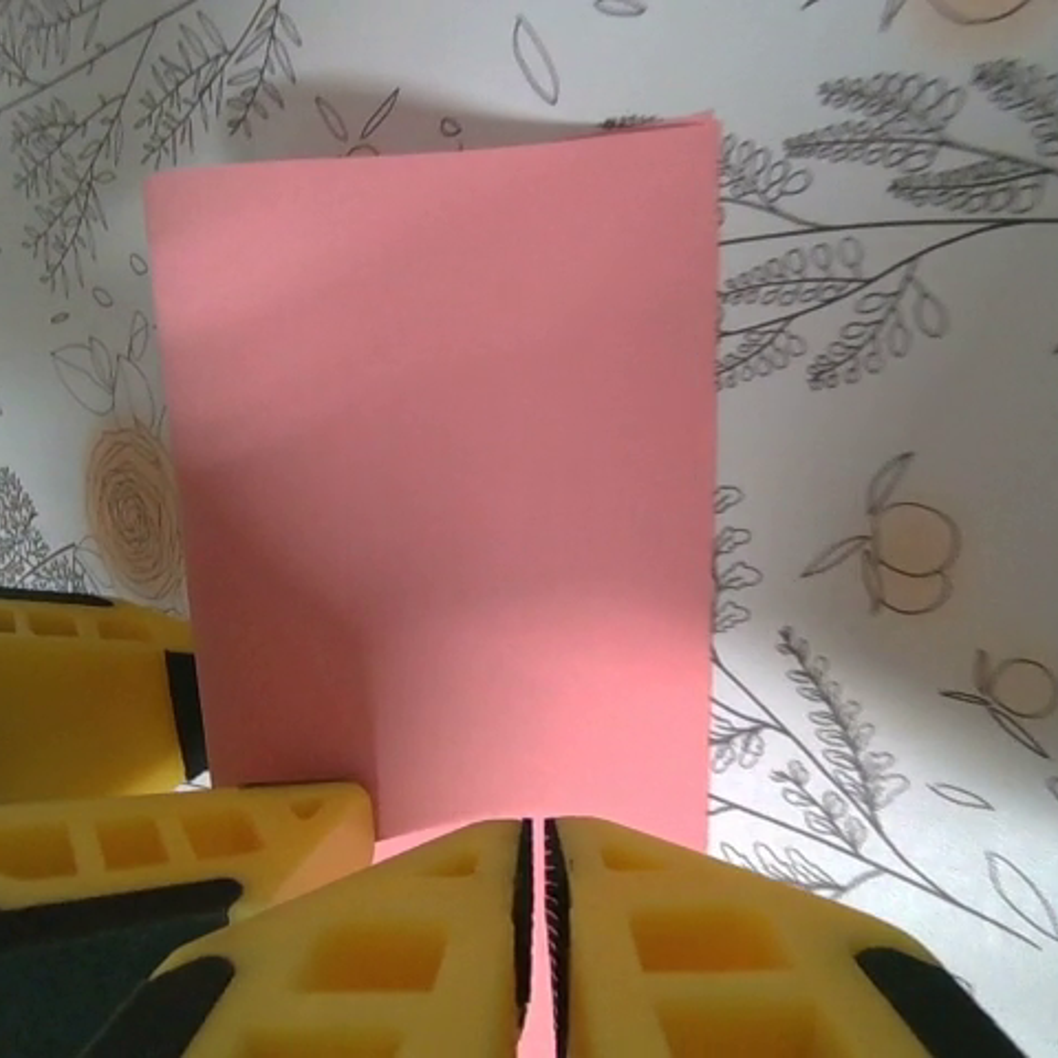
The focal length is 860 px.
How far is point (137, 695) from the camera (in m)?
0.159
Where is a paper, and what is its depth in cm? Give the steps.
Location: (446, 450)
Opposite edges: (432, 155), (432, 825)
Apparent size = 825 - 155 = 670 px
Physical size ≈ 10.1 cm
Distance = focal length · physical size / apparent size = 860 · 10.1 / 670 = 13.0 cm
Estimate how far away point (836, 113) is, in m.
0.097
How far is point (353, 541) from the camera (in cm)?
12.9
